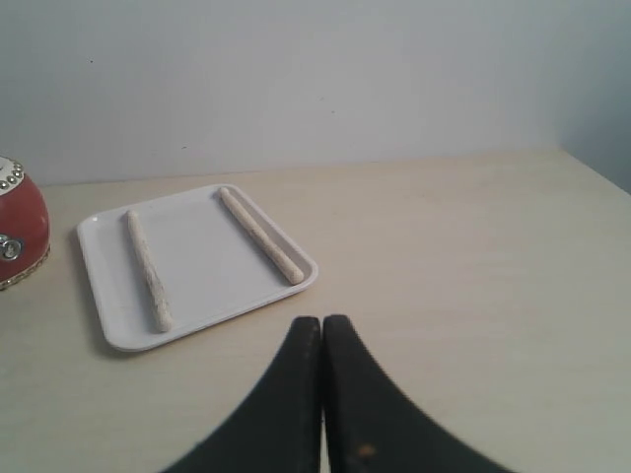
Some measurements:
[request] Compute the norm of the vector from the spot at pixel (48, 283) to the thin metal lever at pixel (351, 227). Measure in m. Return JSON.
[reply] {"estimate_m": null}
[request] Where in the image can you see the tray? Return JSON.
[reply] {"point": [197, 257]}
